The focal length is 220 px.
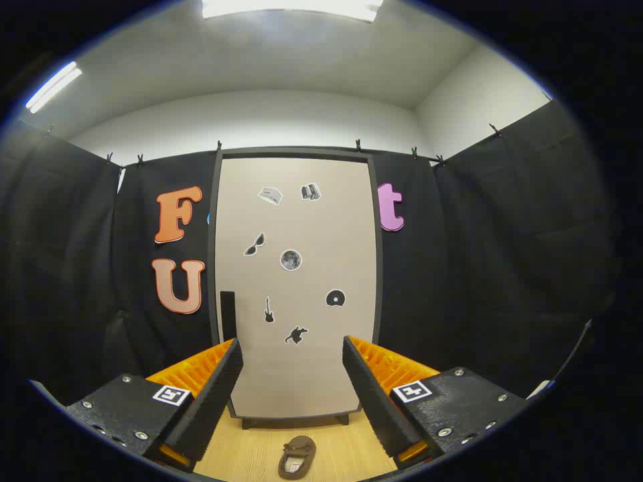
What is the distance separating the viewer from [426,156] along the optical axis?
3.924 ft

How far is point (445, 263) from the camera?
1.082 meters

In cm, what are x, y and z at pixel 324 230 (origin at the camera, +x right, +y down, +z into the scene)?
(0.7, -2.4, 44.7)

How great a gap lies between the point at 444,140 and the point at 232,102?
176.5 centimetres

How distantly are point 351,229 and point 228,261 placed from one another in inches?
10.36

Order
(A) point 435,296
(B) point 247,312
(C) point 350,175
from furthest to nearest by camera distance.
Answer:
1. (A) point 435,296
2. (C) point 350,175
3. (B) point 247,312

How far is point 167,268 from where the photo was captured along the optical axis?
2.695ft

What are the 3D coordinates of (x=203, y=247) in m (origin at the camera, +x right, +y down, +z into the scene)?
(-0.519, 0.029, 0.870)

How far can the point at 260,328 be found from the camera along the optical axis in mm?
397

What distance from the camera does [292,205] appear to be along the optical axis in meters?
0.443

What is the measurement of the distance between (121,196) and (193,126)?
83.5cm

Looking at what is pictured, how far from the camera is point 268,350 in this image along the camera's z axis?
15.47 inches

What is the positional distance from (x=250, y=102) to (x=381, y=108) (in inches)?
45.39

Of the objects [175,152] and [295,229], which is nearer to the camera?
[295,229]

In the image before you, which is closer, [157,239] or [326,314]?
[326,314]

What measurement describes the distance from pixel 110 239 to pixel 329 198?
1.134m

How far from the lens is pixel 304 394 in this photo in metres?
0.391

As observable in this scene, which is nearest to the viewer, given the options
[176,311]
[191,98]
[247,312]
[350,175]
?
[247,312]

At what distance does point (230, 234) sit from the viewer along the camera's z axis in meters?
0.413

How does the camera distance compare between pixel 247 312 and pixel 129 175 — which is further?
pixel 129 175

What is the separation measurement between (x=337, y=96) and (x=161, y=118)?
1.538m

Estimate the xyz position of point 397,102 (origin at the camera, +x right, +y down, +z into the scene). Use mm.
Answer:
(813, -1548, 1644)

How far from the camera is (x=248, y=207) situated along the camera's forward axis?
0.427 meters
